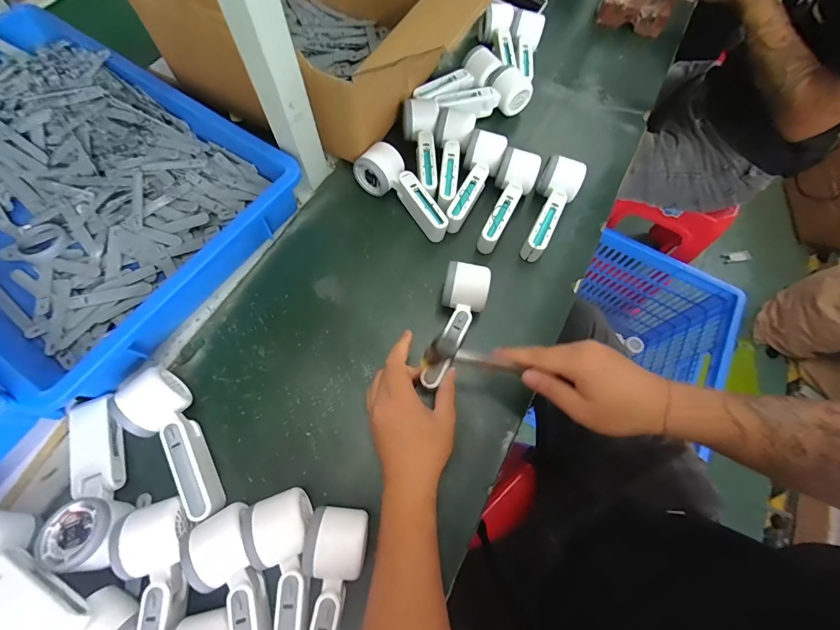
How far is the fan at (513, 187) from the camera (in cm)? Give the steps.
Edge pixels: (525, 151), (489, 253)
True size ~ 15.8 cm
Size in pixels = sqrt((525 - 489)**2 + (253 - 151)**2) = 108 px
Focal length ~ 360 px
Distance = focal length * true size / size in pixels = 360 * 15.8 / 108 = 52.7 cm
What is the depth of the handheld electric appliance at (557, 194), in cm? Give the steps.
Edge pixels: (571, 159), (522, 260)
True size ~ 16.2 cm
Size in pixels = sqrt((571 - 522)**2 + (260 - 159)**2) = 112 px
Distance = focal length * true size / size in pixels = 360 * 16.2 / 112 = 52.1 cm
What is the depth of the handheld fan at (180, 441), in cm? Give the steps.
Edge pixels: (129, 378), (223, 506)
True size ~ 17.1 cm
Size in pixels = sqrt((223 - 129)**2 + (506 - 378)**2) = 159 px
Distance = focal length * true size / size in pixels = 360 * 17.1 / 159 = 38.7 cm
